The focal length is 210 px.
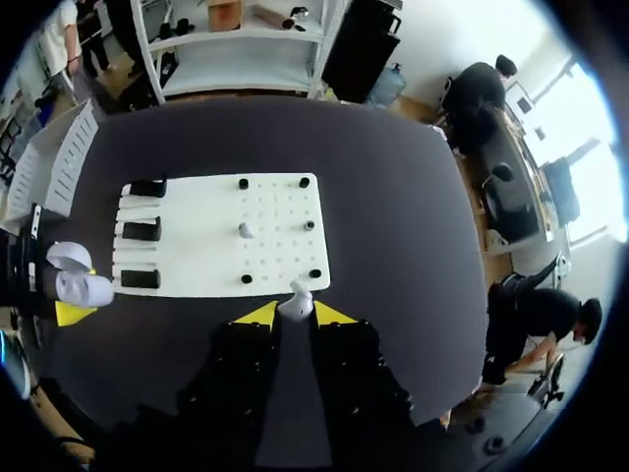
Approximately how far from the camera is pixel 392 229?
11.60 inches

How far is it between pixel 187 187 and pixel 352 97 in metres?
1.579

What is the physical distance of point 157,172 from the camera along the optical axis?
0.816 feet

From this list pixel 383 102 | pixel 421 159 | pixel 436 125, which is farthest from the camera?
pixel 436 125

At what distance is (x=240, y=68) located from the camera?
45.51 inches

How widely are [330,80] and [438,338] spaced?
1663 millimetres

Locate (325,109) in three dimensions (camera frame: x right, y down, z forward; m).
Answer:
(0.044, -0.225, 0.343)

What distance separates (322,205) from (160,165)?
253 mm

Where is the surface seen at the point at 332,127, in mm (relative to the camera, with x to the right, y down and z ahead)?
(53, -179, 331)

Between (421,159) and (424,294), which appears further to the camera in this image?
(421,159)

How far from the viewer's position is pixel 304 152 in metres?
0.302

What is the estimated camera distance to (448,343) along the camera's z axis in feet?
0.849

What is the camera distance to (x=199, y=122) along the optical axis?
11.24 inches

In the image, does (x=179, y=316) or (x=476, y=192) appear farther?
(x=476, y=192)

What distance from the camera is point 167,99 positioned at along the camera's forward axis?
109.0 centimetres

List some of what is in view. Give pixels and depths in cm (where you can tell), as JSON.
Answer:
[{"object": "board", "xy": [198, 251], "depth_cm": 22.9}, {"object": "small pale earbud", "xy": [295, 298]}]

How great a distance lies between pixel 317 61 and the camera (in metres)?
0.981

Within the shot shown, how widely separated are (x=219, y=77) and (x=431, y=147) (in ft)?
4.759
